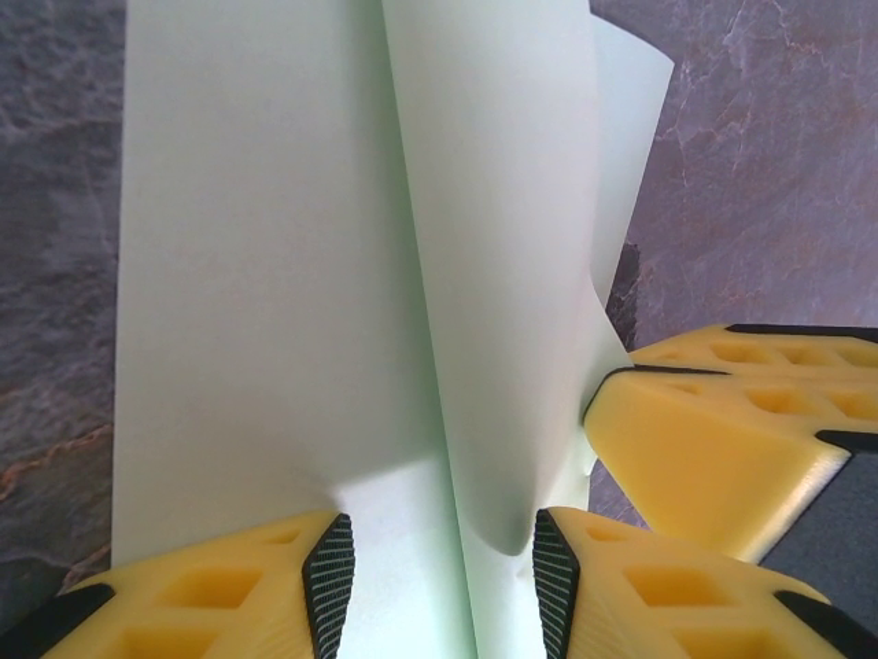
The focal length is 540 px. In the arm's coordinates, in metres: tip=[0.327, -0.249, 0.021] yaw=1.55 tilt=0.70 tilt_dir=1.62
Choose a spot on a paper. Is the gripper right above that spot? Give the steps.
Paper: at (279, 391)
Spot straight below the gripper: (405, 501)
Offset right in the image ≈ -0.020 m
Offset up in the image ≈ 0.031 m
Image right, in the arm's axes = (cos(yaw), sin(yaw)) = (cos(1.55), sin(1.55)) = (0.021, 1.000)
Image up, in the arm's axes = (-sin(yaw), cos(yaw)) = (-1.000, 0.021)
Move = offset right × image right + offset up × image up = -0.020 × (0.021, 1.000) + 0.031 × (-1.000, 0.021) = (-0.031, -0.019) m
Goal = tip + move = (0.327, -0.249) + (-0.031, -0.019) = (0.296, -0.268) m
Length of the move = √((-0.031)² + (-0.019)²) = 0.036 m
Lined up (within 0.02 m)? 0.036 ≥ 0.02, so no
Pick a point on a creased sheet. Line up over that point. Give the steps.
Creased sheet: at (495, 81)
Spot straight below the gripper: (405, 501)
Offset right in the image ≈ 0.018 m
Offset up in the image ≈ 0.071 m
Image right, in the arm's axes = (cos(yaw), sin(yaw)) = (cos(1.55), sin(1.55)) = (0.021, 1.000)
Image up, in the arm's axes = (-sin(yaw), cos(yaw)) = (-1.000, 0.021)
Move = offset right × image right + offset up × image up = 0.018 × (0.021, 1.000) + 0.071 × (-1.000, 0.021) = (-0.071, 0.019) m
Goal = tip + move = (0.327, -0.249) + (-0.071, 0.019) = (0.256, -0.230) m
Length of the move = √((-0.071)² + 0.019²) = 0.073 m
Lined up before moving (within 0.02 m)? 0.073 ≥ 0.02, so no
